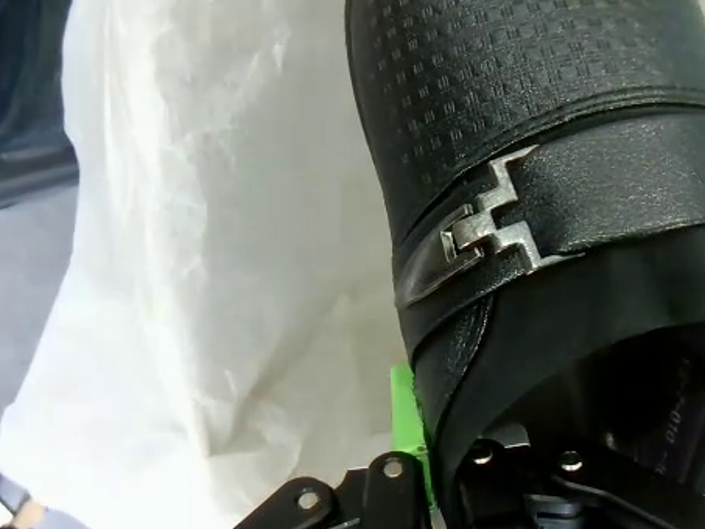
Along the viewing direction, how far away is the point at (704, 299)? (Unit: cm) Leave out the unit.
8.5
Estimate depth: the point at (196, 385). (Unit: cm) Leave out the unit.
17.8
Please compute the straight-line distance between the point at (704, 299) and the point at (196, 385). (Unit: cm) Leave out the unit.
15.0
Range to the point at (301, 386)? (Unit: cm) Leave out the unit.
21.7
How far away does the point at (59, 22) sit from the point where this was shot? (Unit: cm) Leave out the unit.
37.9
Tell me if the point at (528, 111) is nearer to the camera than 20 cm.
yes
